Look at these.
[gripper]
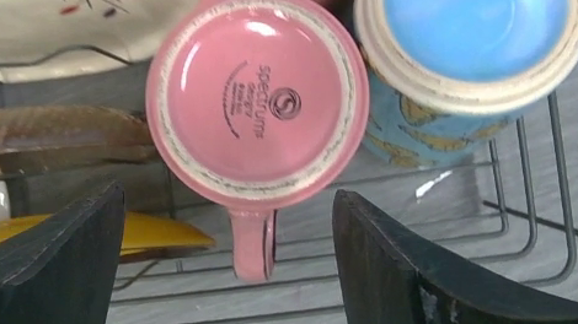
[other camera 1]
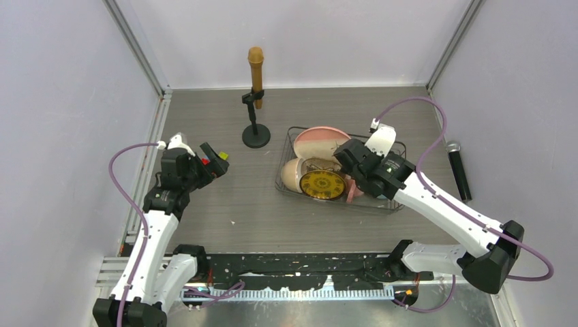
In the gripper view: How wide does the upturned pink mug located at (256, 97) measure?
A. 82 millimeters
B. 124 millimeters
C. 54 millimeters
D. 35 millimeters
A.
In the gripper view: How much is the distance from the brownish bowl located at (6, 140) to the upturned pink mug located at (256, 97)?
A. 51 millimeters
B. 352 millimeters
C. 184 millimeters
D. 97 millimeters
D.
